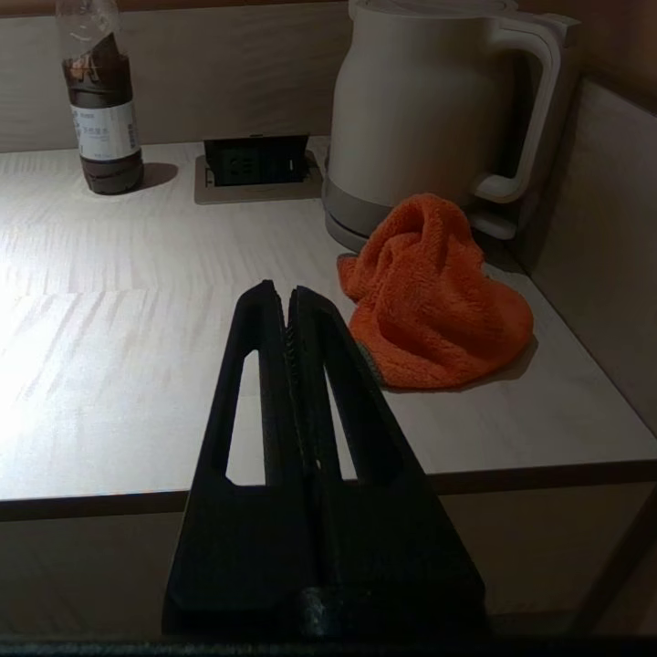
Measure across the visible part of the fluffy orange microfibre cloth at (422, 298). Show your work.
Physical size ≈ 12.5 cm
Edges: (375, 230), (478, 378)
Size in the image = √((478 - 375)² + (378 - 230)²) = 180 px
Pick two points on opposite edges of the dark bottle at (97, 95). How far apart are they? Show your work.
Physical size ≈ 6.0 cm
Edges: (69, 99), (131, 91)
Size in the image = √((131 - 69)² + (99 - 91)²) = 63 px
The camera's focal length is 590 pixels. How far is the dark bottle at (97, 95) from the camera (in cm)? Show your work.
Distance = focal length · physical size / size in the image = 590 · 6.0 / 63 = 56.2 cm
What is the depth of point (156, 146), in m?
0.72
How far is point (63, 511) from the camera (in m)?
0.33
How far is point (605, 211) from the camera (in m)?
0.37
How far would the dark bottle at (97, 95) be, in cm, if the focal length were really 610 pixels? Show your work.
Distance = focal length · physical size / size in the image = 610 · 6.0 / 63 = 58.1 cm
